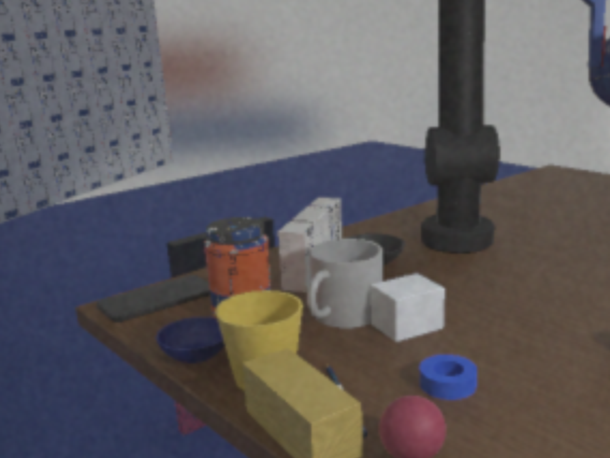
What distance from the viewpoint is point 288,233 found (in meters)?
0.898

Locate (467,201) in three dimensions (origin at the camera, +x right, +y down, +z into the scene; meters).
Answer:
(0.253, -0.041, 1.035)

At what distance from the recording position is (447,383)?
0.637 meters

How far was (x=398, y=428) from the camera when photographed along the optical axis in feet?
1.733

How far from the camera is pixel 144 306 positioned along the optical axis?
0.877 metres

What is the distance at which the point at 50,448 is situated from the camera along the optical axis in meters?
2.116

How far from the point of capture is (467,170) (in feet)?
3.321

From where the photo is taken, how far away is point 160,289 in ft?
3.057

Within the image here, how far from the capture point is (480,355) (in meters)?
0.723

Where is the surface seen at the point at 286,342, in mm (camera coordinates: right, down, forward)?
(-18, 115, 656)

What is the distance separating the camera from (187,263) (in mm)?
2784

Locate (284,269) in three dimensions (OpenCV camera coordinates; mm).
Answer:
(-28, 59, 917)
